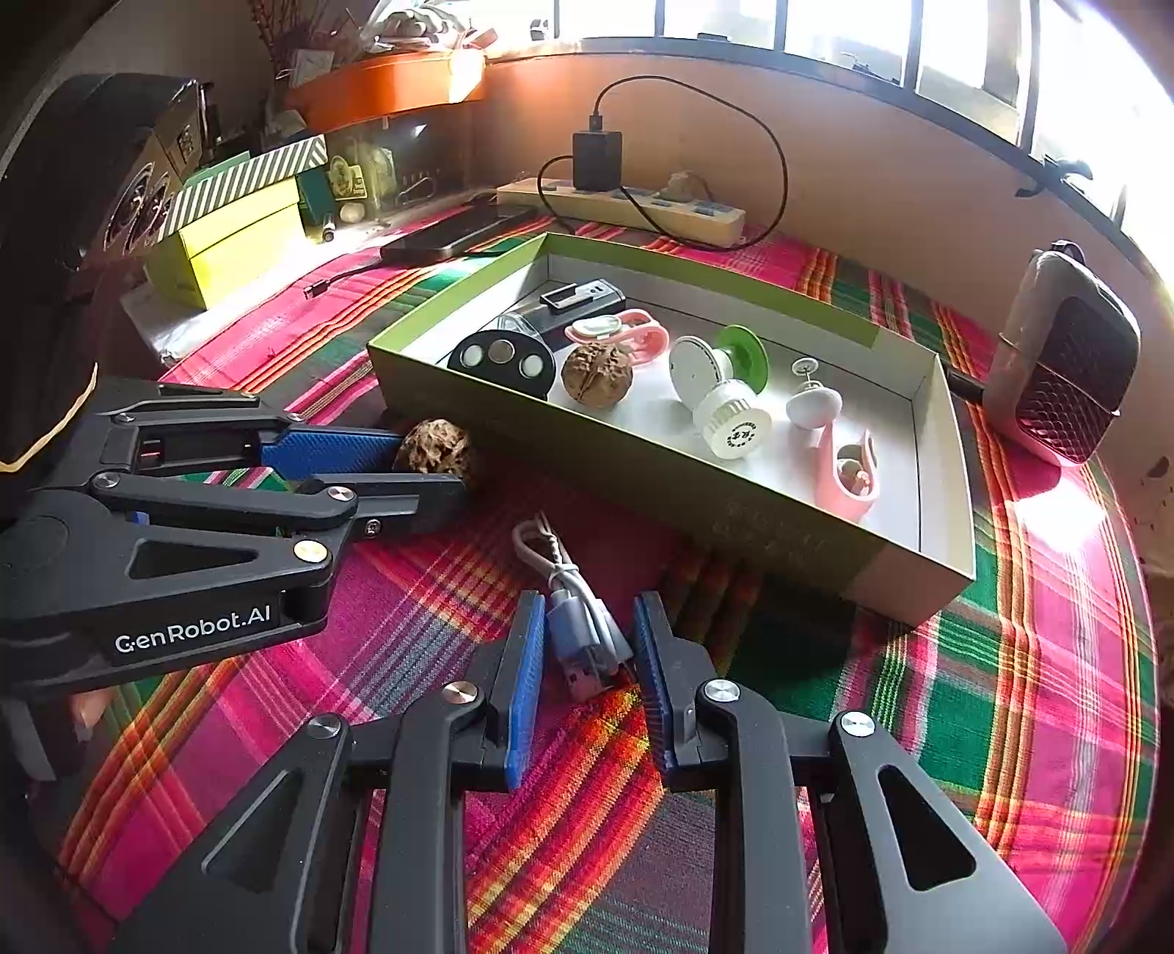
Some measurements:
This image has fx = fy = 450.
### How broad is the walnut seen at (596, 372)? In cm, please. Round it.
3

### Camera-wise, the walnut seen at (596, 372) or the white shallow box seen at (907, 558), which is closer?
white shallow box

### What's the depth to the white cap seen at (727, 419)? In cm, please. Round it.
15

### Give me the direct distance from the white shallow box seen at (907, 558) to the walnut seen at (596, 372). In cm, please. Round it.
13

